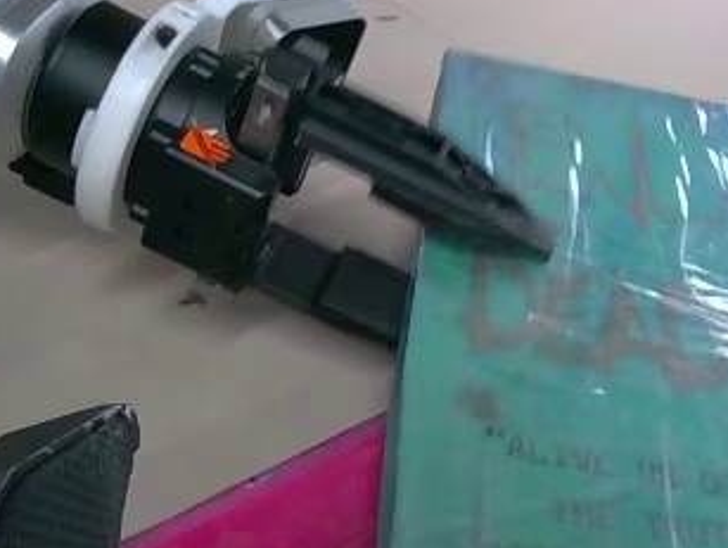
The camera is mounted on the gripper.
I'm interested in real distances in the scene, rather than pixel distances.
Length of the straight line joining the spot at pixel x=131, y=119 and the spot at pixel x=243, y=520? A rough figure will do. About 10 cm
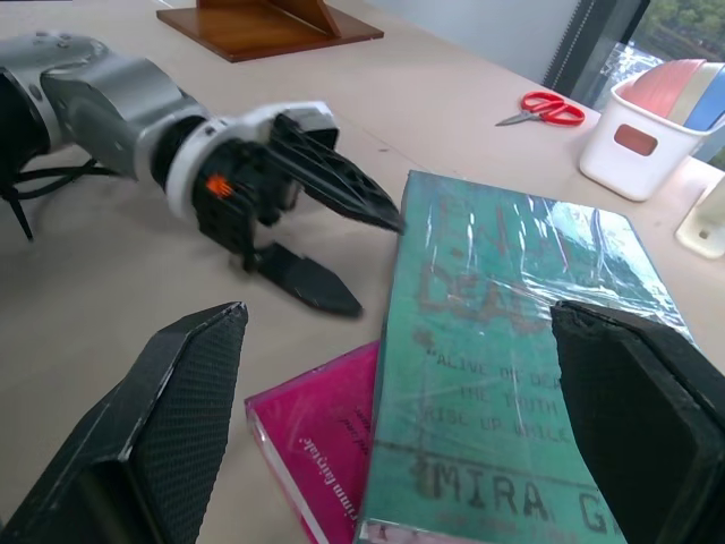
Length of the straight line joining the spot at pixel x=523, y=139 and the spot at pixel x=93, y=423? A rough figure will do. About 53 cm
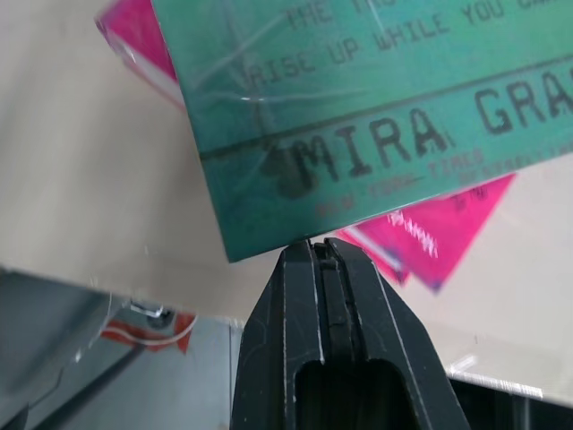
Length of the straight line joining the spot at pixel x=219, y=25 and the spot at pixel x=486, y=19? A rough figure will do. About 8 cm
